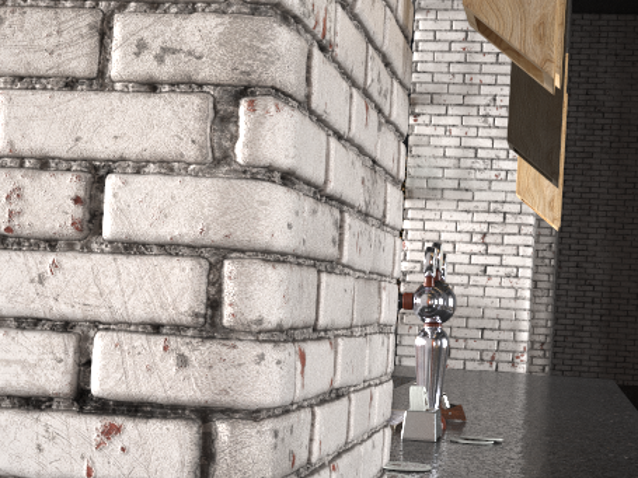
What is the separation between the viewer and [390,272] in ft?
5.71

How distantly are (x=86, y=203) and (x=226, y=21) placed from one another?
196 millimetres

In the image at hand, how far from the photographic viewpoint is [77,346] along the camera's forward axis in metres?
1.07

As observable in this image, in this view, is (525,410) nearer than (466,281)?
Yes

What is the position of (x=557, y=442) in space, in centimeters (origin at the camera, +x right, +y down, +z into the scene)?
(50, 43, 259)

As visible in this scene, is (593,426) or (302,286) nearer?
(302,286)

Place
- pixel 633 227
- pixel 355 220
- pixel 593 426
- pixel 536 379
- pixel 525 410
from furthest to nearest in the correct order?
pixel 633 227 → pixel 536 379 → pixel 525 410 → pixel 593 426 → pixel 355 220

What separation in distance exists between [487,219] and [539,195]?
14.7 ft

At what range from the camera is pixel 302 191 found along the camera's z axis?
117cm

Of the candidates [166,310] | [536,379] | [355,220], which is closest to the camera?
[166,310]

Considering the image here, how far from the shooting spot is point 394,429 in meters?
2.58

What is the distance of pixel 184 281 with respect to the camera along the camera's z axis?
1.05 m

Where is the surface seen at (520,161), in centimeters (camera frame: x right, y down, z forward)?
(58, -22, 359)

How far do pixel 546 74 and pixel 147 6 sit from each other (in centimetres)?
74

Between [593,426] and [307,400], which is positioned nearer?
[307,400]

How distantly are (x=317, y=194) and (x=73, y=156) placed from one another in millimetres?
274

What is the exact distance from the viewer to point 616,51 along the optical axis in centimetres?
1479

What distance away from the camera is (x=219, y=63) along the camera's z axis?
41.8 inches

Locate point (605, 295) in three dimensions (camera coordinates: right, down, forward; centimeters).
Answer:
(340, 66, 1463)

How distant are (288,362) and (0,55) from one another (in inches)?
14.3

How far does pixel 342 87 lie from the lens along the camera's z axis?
1.31 meters

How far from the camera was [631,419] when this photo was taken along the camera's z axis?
3290 millimetres

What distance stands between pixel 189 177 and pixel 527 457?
1.40 metres
